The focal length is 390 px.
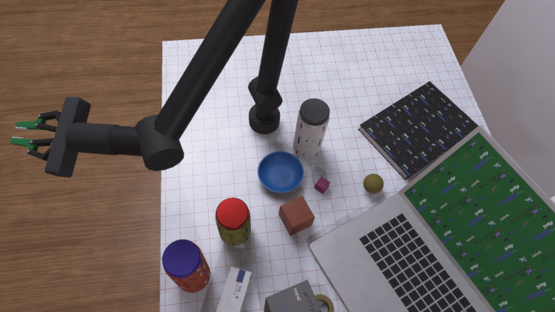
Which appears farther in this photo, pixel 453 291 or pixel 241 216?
pixel 453 291

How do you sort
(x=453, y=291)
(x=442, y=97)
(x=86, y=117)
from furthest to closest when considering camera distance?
(x=442, y=97)
(x=453, y=291)
(x=86, y=117)

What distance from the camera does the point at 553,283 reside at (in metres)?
0.657

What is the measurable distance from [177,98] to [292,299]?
0.314 meters

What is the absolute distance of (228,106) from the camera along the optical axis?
93.9 cm

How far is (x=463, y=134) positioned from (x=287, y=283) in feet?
1.740

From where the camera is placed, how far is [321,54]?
1.031m

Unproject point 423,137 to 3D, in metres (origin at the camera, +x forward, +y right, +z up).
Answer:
(0.899, 0.337, 0.043)

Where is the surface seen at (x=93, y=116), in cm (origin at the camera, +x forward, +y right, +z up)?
(177.4, -83.7, 18.2)

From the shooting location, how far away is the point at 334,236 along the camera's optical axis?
2.577 feet

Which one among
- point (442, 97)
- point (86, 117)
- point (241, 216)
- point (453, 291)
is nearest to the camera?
point (86, 117)

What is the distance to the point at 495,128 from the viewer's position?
3.822 ft

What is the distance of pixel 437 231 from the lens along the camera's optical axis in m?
0.786

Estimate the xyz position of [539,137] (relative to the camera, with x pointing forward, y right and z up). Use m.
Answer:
(0.998, 0.670, 0.047)

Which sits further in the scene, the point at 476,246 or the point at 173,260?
the point at 476,246

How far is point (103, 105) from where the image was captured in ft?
5.916

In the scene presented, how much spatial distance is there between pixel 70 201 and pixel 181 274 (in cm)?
118.6

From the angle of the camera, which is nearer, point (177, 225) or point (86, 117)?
point (86, 117)

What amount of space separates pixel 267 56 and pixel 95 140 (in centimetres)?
32.7

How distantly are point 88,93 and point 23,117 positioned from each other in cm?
29.4

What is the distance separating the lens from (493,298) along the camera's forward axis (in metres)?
0.723

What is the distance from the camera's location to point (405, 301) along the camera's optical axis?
731mm

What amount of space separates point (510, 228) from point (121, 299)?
4.179 feet
